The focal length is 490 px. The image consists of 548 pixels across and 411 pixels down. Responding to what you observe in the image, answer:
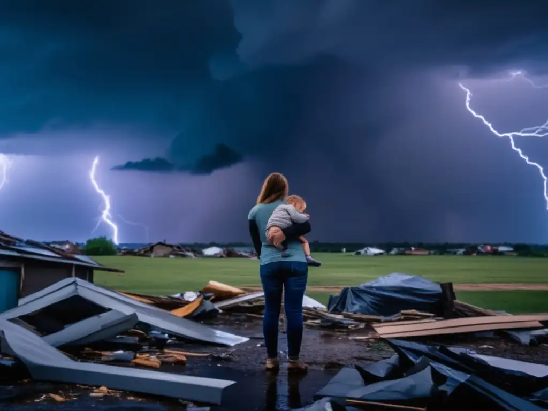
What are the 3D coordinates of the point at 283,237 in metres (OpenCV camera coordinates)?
(0.07, 0.24, 3.66)

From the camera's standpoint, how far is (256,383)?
12.1ft

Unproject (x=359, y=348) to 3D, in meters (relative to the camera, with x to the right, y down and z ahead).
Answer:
(0.94, 1.57, 5.42)

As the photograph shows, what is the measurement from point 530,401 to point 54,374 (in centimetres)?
309

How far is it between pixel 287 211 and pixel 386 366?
131 cm

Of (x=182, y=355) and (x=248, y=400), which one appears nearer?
(x=248, y=400)

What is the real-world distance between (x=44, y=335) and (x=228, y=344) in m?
1.87

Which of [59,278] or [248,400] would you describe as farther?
[59,278]

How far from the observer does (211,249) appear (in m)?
28.4

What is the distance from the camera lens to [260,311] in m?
8.60

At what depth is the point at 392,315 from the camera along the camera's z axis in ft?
26.2

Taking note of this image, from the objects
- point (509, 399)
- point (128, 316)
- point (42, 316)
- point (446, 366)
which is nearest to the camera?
point (509, 399)

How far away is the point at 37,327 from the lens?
532 cm

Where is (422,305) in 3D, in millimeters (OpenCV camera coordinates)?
(2413, 1630, 8023)

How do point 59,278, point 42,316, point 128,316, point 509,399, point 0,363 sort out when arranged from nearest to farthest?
point 509,399, point 0,363, point 128,316, point 42,316, point 59,278

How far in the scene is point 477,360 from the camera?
316cm

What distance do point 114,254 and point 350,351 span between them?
21698 millimetres

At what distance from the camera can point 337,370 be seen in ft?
13.8

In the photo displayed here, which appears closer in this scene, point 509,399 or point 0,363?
point 509,399

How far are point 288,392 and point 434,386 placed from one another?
114 centimetres

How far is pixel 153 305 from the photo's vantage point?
7.19 m

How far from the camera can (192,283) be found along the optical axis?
15648mm

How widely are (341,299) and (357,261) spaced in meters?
18.9
